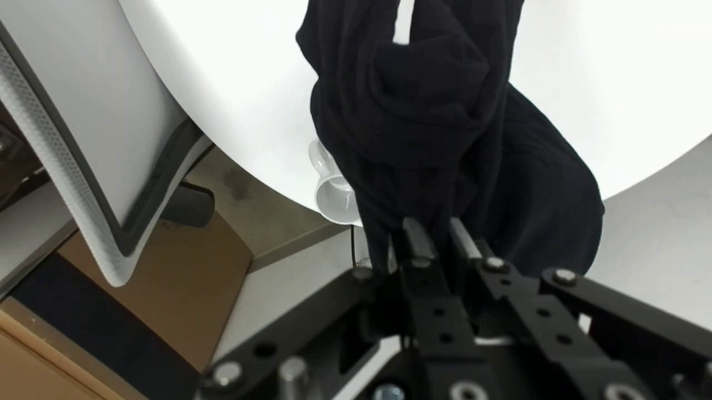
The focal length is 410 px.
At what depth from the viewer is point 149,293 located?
44.98 inches

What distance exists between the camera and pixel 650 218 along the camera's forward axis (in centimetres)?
81.9

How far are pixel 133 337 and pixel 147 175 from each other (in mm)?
720

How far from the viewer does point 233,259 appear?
149.4 cm

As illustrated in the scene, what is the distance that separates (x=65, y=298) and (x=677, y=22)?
48.62 inches

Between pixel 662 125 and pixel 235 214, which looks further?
pixel 235 214

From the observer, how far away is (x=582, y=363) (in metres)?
0.081

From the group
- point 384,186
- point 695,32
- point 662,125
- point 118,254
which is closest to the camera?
point 384,186

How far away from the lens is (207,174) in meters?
1.411

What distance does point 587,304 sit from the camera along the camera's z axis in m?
0.112

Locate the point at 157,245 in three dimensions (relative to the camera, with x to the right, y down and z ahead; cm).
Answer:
(-59.6, 13.4, 122.1)

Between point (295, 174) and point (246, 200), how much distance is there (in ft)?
2.781

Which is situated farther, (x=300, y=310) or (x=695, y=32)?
(x=695, y=32)

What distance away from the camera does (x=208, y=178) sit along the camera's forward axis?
55.78 inches

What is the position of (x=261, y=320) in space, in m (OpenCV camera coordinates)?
(-0.297, 0.373, 1.277)

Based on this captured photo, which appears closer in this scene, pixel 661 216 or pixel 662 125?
pixel 662 125

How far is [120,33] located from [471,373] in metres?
0.610

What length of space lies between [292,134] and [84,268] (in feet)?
2.422

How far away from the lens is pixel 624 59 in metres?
0.530

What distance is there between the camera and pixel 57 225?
1.257m

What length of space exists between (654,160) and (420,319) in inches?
25.83

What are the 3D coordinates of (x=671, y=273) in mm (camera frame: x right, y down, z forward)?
(558, 128, 725)

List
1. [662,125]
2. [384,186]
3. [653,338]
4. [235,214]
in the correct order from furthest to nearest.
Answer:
[235,214] > [662,125] > [384,186] > [653,338]
